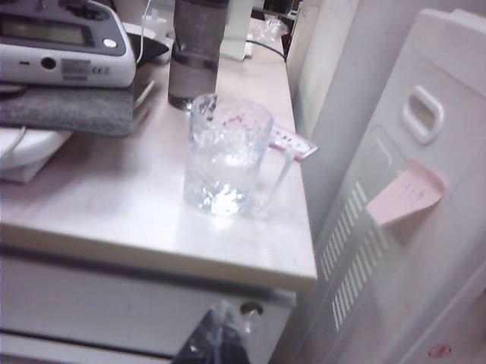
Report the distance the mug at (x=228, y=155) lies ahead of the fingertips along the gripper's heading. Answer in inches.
8.7 inches.
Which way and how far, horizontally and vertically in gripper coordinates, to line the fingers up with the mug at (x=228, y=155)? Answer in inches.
0.5 inches left, then 2.0 inches down.
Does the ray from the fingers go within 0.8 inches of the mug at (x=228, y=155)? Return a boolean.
False
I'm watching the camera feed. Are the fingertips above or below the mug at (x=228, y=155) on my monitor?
Below.
